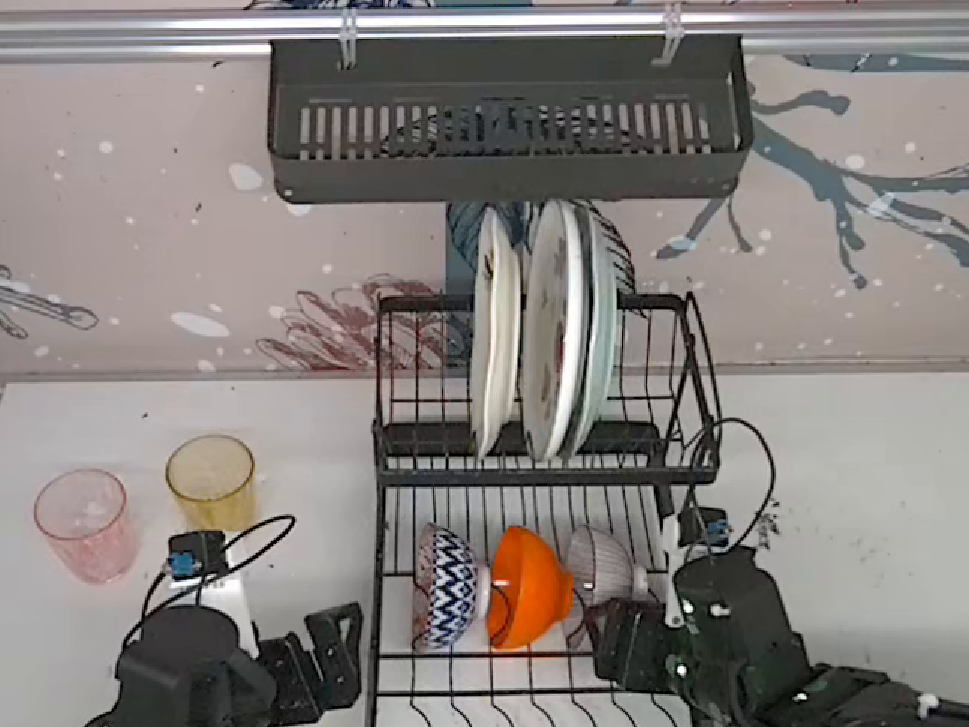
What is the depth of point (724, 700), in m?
0.745
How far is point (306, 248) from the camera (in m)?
1.141
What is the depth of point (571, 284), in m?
0.754
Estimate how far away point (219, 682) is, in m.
0.633
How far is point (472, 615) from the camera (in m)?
0.944
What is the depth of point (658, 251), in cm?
116.9
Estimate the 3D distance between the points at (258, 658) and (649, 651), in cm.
29.8
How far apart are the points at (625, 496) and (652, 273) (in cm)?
26.0
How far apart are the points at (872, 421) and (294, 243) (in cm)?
65.8
